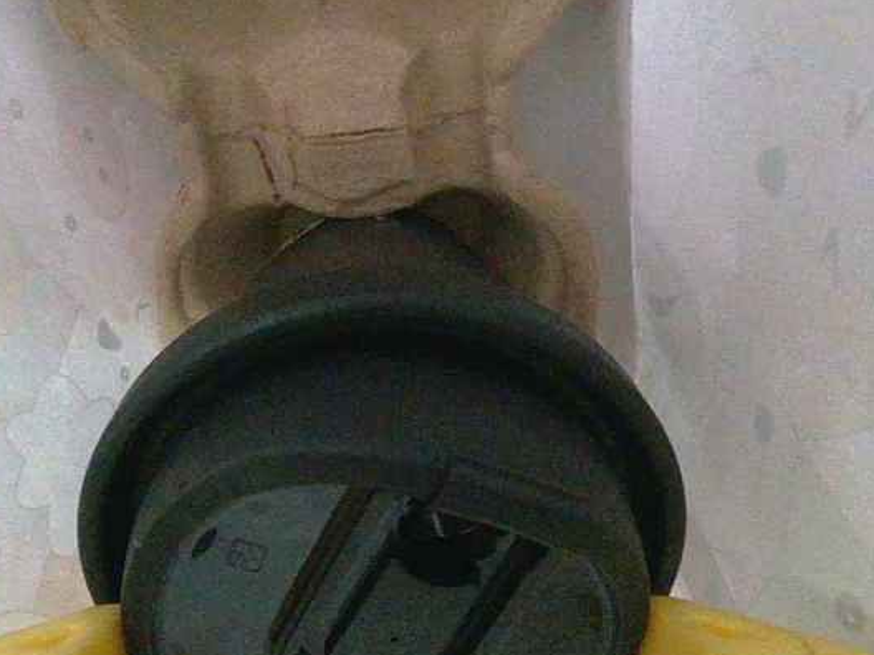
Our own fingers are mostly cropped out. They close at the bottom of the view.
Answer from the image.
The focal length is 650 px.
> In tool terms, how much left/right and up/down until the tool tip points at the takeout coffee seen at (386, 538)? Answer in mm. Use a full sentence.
The planar move that aligns the end effector with the takeout coffee seen at (386, 538) is 0 mm to the left and 24 mm up.
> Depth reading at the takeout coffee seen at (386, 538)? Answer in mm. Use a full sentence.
The depth of the takeout coffee seen at (386, 538) is 76 mm.
